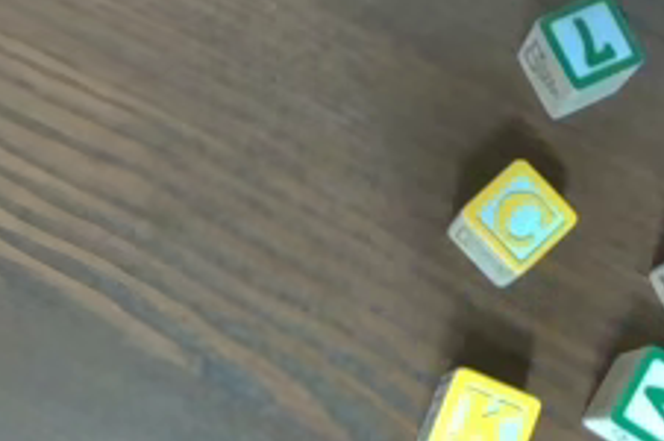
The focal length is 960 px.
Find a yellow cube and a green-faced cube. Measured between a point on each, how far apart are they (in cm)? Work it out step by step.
Yellow cube: at (483, 413), depth ~ 30.9 cm
Green-faced cube: at (583, 54), depth ~ 33.4 cm
Gap across the image ~ 12.8 cm
Depth gap = 33.4 - 30.9 = 2.5 cm
Total distance = sqrt(gap across the image**2 + depth gap**2) = sqrt(12.8**2 + 2.5**2) = 13.0 cm
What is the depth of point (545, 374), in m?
0.344
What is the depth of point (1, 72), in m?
0.345
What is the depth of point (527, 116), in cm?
36.1
